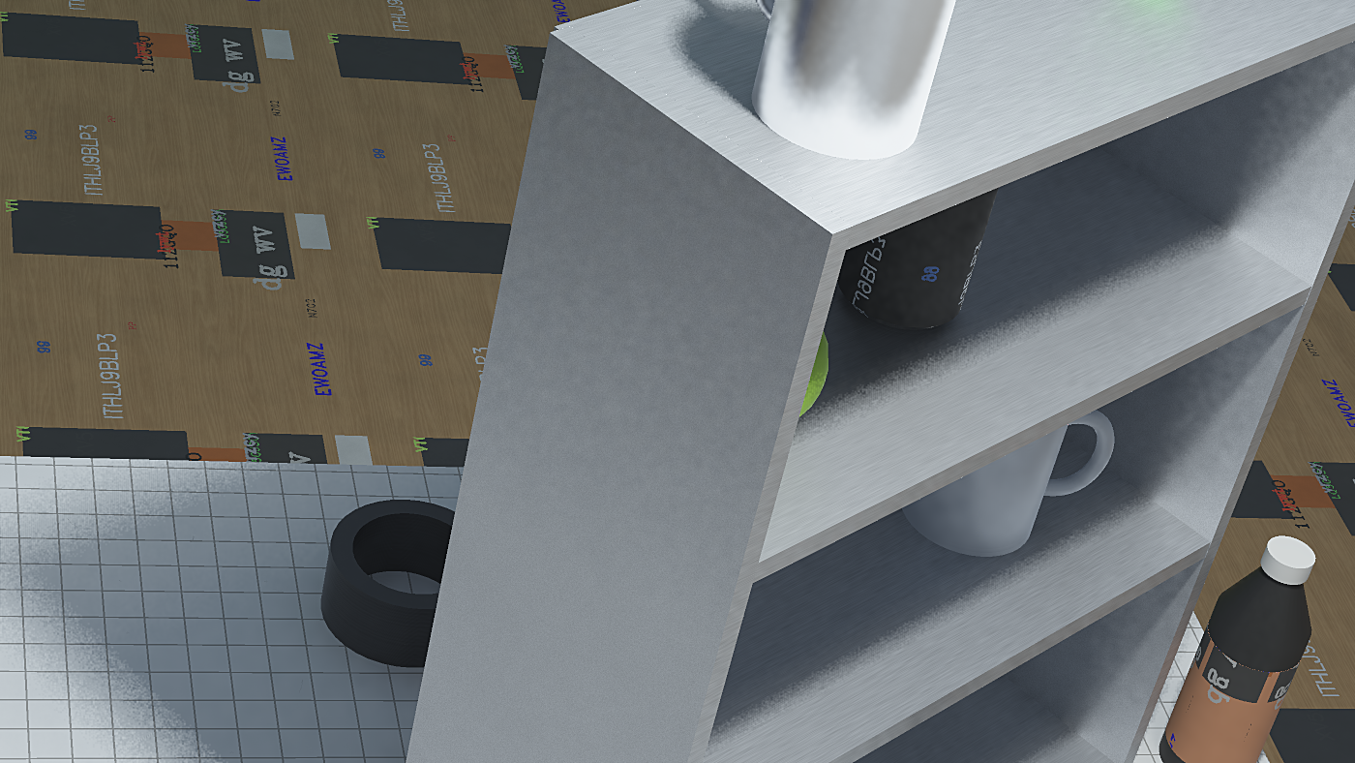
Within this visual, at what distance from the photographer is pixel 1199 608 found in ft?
9.929

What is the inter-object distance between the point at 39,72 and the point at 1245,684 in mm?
2014

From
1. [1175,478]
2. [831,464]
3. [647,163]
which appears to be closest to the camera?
[647,163]

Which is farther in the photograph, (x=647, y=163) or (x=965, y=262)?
(x=965, y=262)

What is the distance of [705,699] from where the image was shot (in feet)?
4.485

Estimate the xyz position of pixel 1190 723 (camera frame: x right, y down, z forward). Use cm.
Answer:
(32.0, 21.3, 183.3)

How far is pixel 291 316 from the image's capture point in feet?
10.240

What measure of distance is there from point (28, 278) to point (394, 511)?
1357 millimetres

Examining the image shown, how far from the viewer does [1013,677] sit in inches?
73.89

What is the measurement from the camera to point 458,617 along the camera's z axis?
1487mm

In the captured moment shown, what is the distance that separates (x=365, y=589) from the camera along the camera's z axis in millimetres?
1774

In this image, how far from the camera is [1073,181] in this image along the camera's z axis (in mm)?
1659

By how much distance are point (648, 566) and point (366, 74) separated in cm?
225.3

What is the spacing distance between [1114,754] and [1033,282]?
0.401 metres

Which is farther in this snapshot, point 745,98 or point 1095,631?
point 1095,631

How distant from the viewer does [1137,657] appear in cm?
179.6

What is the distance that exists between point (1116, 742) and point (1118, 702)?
0.028m

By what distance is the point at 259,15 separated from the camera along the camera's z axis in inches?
141.90

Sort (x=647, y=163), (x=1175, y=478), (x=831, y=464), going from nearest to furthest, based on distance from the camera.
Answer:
(x=647, y=163) → (x=831, y=464) → (x=1175, y=478)

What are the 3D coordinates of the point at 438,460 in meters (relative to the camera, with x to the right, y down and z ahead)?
(-0.241, 0.080, 2.974)

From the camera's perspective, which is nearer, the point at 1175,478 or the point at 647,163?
the point at 647,163

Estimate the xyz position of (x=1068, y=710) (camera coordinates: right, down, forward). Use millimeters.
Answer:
(246, 207, 1851)

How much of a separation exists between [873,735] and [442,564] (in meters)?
0.415
